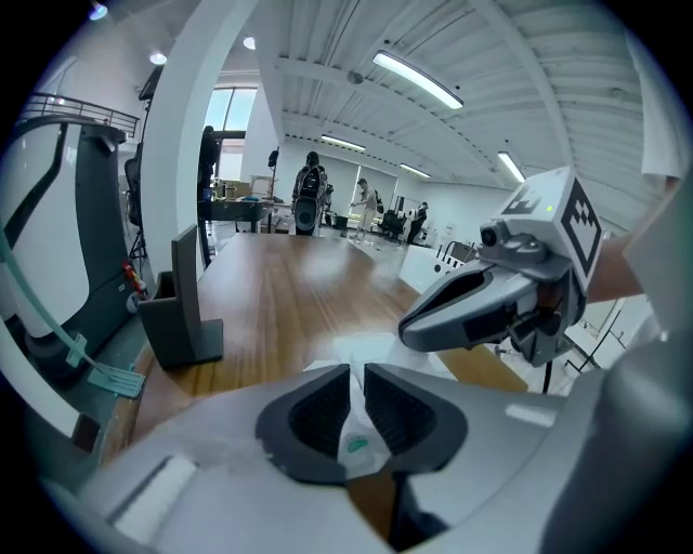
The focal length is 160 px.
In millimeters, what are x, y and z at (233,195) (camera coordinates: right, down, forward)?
(-3338, -2472, 3793)

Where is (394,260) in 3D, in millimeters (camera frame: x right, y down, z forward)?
(990, -468, 3537)

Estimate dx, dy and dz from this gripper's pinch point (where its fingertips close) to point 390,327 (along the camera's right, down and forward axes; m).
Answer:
(0.073, 0.039, 0.207)

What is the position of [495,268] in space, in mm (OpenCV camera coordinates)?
(130, -11, 118)

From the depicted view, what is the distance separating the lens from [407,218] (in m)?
5.195

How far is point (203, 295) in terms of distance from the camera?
266mm

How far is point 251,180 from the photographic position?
4361 mm

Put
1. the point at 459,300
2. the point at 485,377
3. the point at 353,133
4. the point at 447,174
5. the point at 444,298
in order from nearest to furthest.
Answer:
the point at 459,300
the point at 444,298
the point at 485,377
the point at 353,133
the point at 447,174

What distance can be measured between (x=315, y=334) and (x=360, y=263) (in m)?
0.407

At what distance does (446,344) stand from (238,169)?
6884 mm

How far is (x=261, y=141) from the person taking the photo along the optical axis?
3.866 metres

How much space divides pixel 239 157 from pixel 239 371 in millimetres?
6866

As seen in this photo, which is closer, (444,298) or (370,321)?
(444,298)

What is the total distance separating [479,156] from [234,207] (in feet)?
13.977

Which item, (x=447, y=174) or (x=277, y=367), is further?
(x=447, y=174)

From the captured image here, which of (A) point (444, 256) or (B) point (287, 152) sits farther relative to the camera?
(B) point (287, 152)

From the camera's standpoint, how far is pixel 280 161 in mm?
4340

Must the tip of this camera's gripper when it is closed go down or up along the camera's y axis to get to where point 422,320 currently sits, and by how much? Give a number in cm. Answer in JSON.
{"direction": "up", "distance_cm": 2.2}

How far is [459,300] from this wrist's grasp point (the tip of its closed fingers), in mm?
86

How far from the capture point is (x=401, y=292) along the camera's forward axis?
0.470 metres

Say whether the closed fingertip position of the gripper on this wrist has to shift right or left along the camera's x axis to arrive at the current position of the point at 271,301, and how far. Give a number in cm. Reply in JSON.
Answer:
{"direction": "left", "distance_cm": 16.7}

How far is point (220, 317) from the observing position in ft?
0.773

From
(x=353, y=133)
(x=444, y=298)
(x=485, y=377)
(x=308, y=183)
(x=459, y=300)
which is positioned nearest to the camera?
(x=459, y=300)

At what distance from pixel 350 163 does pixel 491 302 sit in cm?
596.6

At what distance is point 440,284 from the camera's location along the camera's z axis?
145 mm

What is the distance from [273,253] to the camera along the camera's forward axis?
1.785 ft
